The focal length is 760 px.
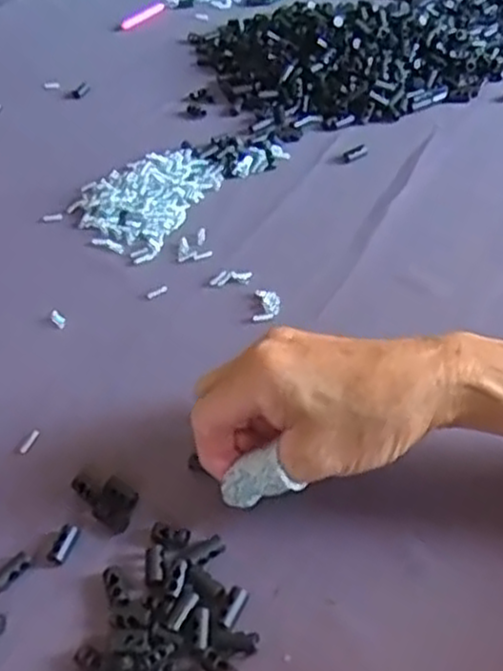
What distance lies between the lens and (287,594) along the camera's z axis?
35.8 cm

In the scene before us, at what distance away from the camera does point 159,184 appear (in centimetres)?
59.3

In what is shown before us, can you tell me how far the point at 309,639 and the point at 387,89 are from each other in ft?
1.504

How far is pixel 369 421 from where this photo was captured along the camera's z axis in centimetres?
33.0

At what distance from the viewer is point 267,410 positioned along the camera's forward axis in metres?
0.350

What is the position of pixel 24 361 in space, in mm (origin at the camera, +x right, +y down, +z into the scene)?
(-144, 16, 496)

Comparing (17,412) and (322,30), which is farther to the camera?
(322,30)

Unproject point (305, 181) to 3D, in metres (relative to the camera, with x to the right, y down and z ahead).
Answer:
(0.041, -0.119, 0.580)

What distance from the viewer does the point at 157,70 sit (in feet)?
2.481

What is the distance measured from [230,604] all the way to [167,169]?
362mm

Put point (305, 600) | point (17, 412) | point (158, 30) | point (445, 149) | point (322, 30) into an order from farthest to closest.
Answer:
point (158, 30)
point (322, 30)
point (445, 149)
point (17, 412)
point (305, 600)

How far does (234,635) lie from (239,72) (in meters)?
0.514

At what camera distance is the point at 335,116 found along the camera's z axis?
63.3 cm

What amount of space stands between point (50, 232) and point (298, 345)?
30.4 cm

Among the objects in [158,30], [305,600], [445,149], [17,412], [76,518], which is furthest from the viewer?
[158,30]

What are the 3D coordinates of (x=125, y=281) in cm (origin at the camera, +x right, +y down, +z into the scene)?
(-8.7, -3.8, 53.2)

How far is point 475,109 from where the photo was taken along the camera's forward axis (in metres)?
0.626

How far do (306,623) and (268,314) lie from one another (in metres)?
0.200

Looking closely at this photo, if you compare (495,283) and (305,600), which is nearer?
(305,600)

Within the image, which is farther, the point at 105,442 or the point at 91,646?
the point at 105,442

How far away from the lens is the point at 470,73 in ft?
2.128

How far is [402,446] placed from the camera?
1.110ft

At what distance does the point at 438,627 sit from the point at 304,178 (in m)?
0.354
